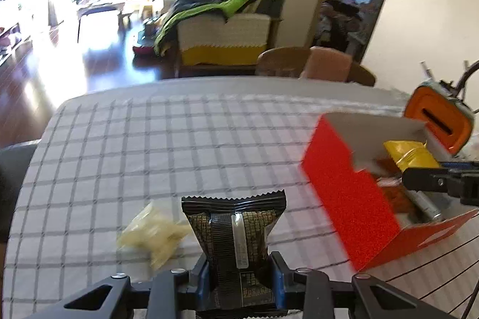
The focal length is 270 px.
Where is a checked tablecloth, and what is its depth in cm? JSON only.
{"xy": [135, 155], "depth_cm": 40.4}
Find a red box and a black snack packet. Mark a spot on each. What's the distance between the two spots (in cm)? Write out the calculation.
Red box: pixel (348, 206), depth: about 33.6 cm
Black snack packet: pixel (234, 231), depth: about 12.9 cm
Difference across the image: about 14.4 cm
Depth difference = 33.6 - 12.9 = 20.7 cm
Total distance = sqrt(difference across the image^2 + depth difference^2) = sqrt(14.4^2 + 20.7^2) = 25.2 cm
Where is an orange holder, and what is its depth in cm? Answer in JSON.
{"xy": [440, 119], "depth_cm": 51.5}
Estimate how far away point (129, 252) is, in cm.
30.5
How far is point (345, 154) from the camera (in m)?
0.329
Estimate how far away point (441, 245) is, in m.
0.384
